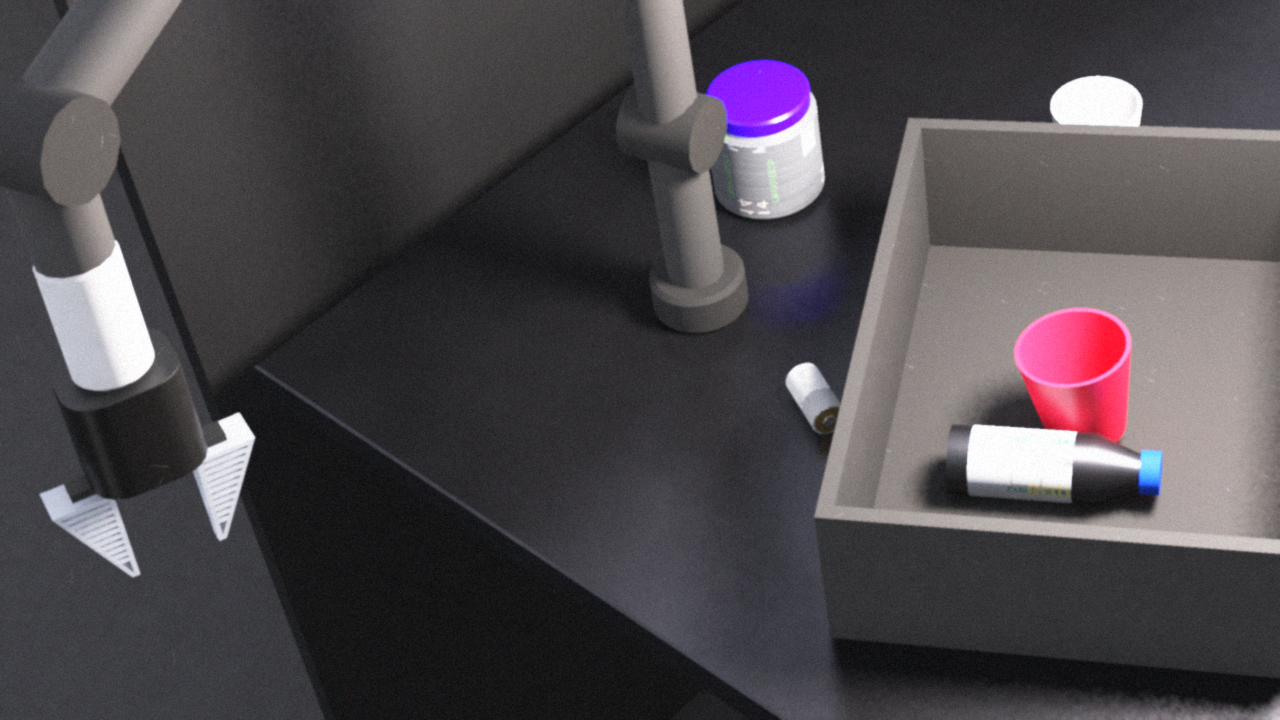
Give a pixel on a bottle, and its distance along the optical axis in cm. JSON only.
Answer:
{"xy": [1046, 465], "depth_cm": 163.0}

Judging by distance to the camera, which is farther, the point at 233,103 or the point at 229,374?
the point at 229,374

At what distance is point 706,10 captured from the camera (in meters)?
2.216

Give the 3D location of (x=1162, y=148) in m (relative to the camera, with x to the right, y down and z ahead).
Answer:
(0.379, -0.153, 1.749)

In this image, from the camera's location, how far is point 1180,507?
5.387ft

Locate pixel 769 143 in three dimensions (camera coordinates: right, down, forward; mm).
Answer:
(100, -167, 1861)

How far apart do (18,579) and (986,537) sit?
5.931ft

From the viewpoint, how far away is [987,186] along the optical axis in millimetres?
1812

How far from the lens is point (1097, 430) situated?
5.432ft

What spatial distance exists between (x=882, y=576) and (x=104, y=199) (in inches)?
87.64

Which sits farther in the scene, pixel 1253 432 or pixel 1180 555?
pixel 1253 432

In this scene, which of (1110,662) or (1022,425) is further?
(1022,425)

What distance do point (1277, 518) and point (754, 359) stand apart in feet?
1.327

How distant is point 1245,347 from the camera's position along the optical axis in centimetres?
174.1

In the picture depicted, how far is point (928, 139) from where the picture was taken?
179.2 centimetres

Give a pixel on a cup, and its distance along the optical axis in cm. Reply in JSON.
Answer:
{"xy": [1073, 361], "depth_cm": 169.4}

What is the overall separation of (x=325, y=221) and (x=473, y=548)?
455 millimetres

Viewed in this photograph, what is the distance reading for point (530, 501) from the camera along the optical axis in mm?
1736

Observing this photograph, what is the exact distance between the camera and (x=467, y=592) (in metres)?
2.327
